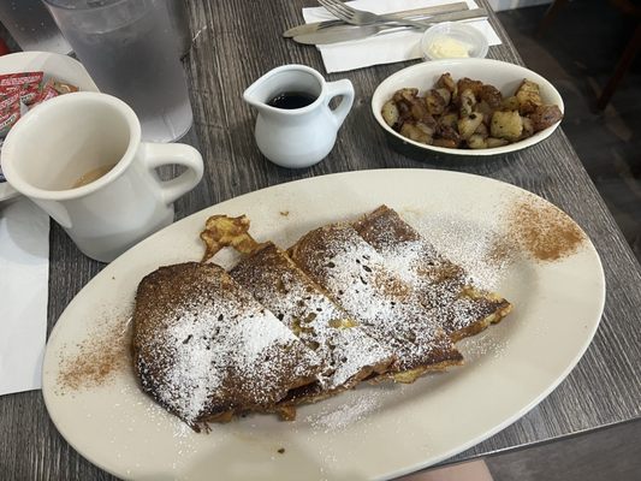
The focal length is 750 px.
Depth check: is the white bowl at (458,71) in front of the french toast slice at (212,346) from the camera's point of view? nope
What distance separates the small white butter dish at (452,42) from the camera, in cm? Its depth is about 66.8 centimeters.
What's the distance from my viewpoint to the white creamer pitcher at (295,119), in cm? 56.1 centimeters or so.
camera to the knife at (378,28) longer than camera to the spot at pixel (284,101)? yep
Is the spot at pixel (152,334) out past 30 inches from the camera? nope
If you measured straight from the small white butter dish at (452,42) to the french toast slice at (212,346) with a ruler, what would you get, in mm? Straight line: 357 millimeters.
